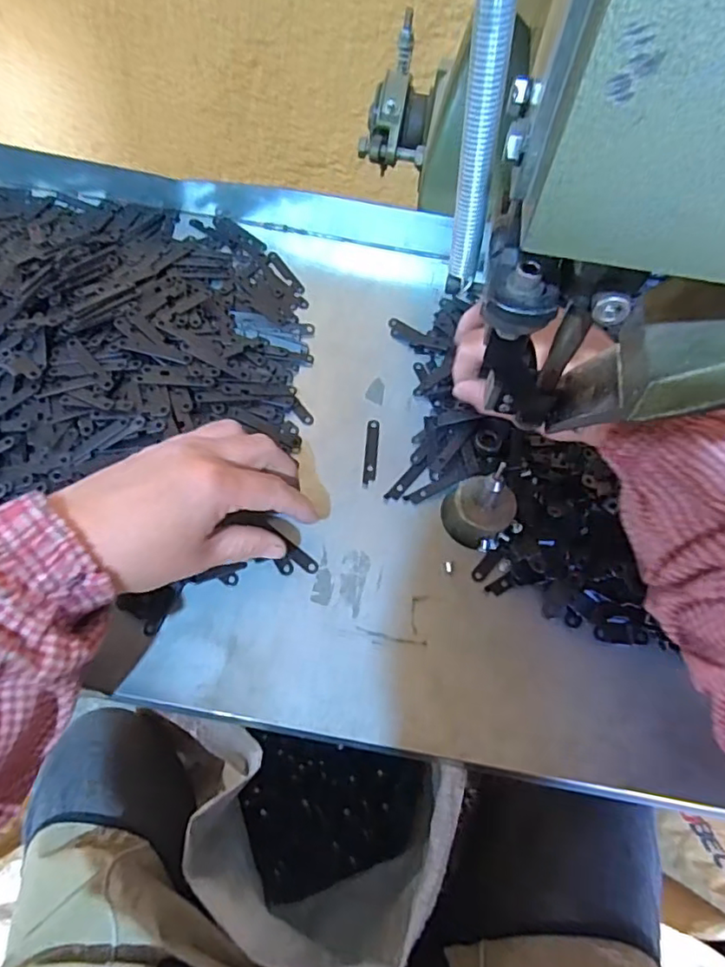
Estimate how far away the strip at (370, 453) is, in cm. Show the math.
Opposite edges: (374, 419), (368, 486)
Actual size ~ 4.8 cm
Size in pixels = sqrt((374 - 368)**2 + (486 - 419)**2) = 67 px
Focal length ~ 580 px
Distance = focal length * actual size / size in pixels = 580 * 4.8 / 67 = 41.6 cm
